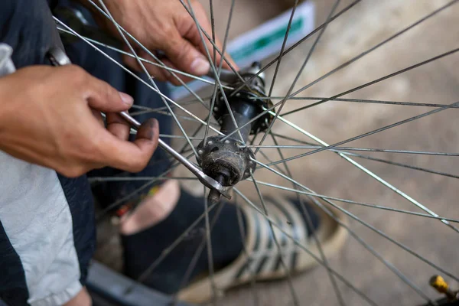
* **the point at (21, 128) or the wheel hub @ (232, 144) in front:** The point at (21, 128).
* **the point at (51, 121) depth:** 19.2 inches.
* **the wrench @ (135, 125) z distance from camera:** 22.0 inches.
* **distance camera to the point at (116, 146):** 20.0 inches.
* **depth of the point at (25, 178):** 22.1 inches.
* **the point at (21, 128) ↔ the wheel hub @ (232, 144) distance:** 7.4 inches.
